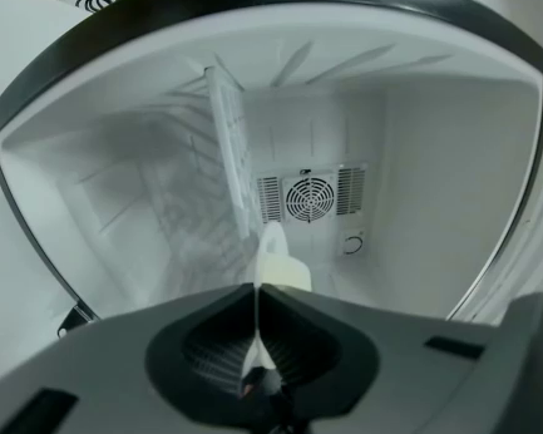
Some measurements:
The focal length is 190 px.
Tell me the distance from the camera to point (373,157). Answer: Point (373,157) sits about 27.9 cm away.
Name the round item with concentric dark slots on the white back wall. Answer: A round fan or vent grille
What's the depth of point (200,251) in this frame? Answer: It's roughly 36.6 cm from the lens.
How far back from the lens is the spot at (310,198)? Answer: Approximately 30.3 cm.
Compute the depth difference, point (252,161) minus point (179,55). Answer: 22.3 cm.
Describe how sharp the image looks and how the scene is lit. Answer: The image is somewhat soft, with bright light and shadows cast across the white interior.
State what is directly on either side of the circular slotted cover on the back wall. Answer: A rectangular panel of horizontal slots is on each side of it.
